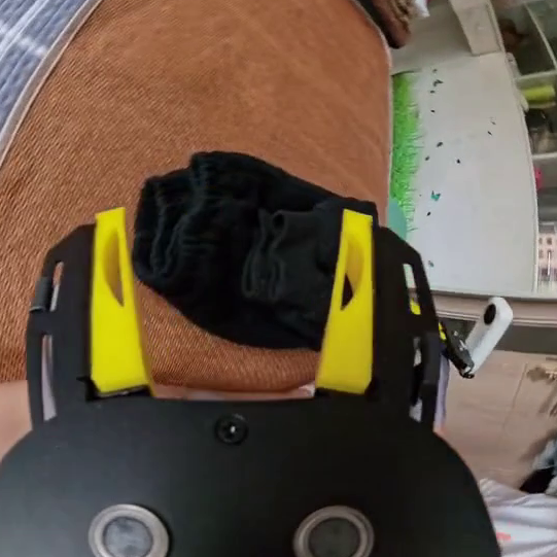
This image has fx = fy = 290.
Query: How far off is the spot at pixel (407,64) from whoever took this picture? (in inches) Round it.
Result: Roughly 68 in.
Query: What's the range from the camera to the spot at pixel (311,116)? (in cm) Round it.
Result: Roughly 48 cm.
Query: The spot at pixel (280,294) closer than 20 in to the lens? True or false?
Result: True.
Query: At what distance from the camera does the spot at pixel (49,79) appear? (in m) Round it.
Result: Roughly 0.18 m.
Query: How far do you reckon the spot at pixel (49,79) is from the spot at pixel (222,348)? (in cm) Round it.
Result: Roughly 39 cm.
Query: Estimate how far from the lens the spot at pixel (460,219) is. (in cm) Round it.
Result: Roughly 149 cm.
